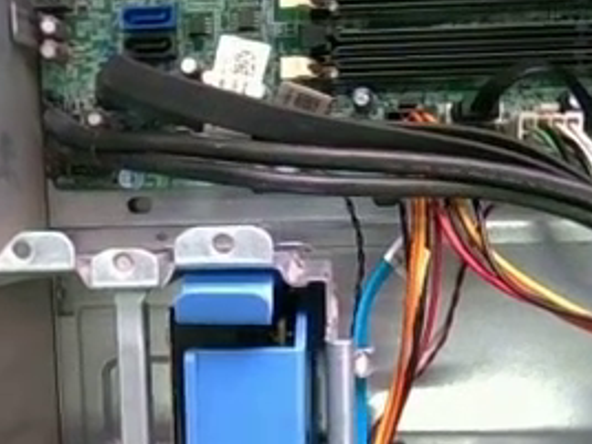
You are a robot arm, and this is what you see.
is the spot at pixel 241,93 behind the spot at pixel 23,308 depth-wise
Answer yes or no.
no
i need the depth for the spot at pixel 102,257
Somewhere near 15.3 cm.
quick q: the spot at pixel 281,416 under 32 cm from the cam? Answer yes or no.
yes
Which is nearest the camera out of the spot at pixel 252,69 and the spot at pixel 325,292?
The spot at pixel 325,292 sits closer.
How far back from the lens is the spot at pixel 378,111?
Maybe 28.6 cm.
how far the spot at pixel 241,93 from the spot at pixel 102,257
Straight line: 8.3 cm.
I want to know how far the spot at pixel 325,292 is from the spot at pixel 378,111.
It's about 13.2 cm.
